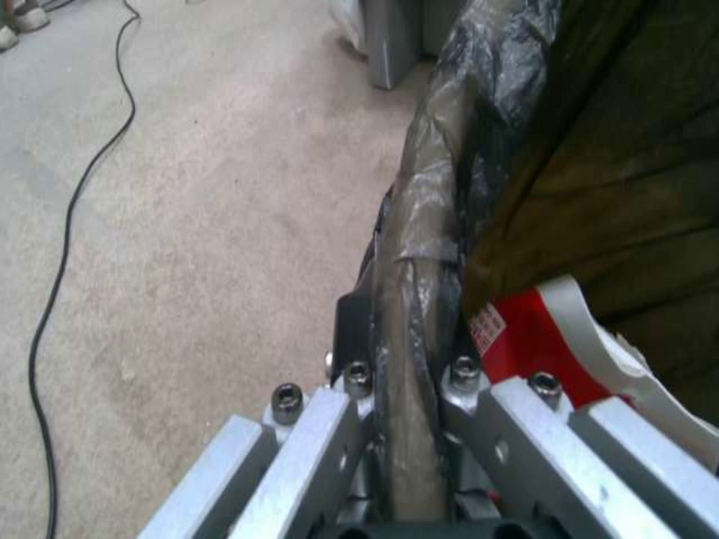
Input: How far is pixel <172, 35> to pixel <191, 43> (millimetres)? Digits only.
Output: 112
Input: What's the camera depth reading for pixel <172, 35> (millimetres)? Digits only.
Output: 1175
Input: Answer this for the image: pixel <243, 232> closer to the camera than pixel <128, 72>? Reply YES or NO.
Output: YES
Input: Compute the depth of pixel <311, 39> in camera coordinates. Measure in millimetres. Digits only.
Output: 1035
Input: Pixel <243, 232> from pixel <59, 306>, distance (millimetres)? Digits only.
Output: 301
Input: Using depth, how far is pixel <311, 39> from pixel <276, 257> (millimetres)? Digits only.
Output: 655
